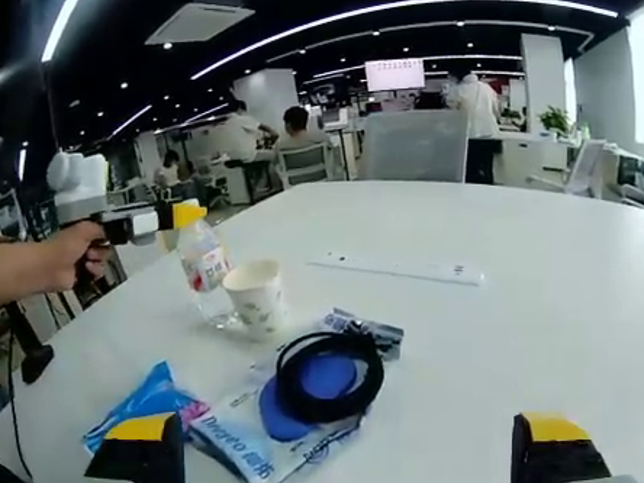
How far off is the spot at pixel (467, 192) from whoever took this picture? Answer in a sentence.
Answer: The depth of the spot at pixel (467, 192) is 82.8 centimetres.
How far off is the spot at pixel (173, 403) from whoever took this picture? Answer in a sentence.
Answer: The depth of the spot at pixel (173, 403) is 24.8 centimetres.
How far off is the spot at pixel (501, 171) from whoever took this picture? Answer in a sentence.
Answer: The depth of the spot at pixel (501, 171) is 254.1 centimetres.
